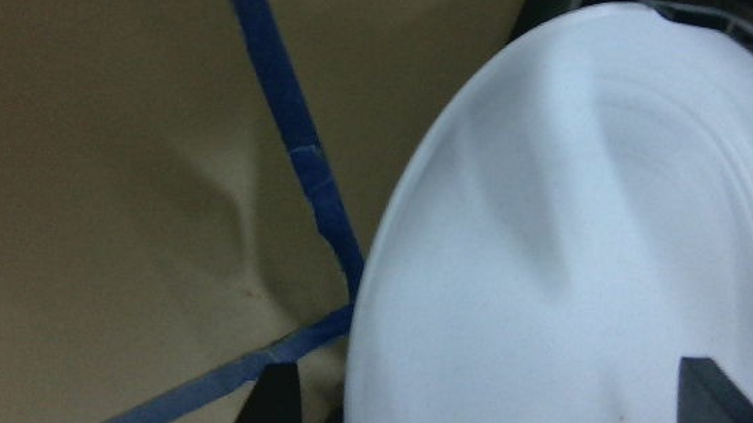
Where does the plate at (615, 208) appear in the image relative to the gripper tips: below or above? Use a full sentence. The plate at (615, 208) appears above the gripper tips in the image.
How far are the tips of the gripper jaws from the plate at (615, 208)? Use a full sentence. Measured from the fingertips, the plate at (615, 208) is 3 in away.
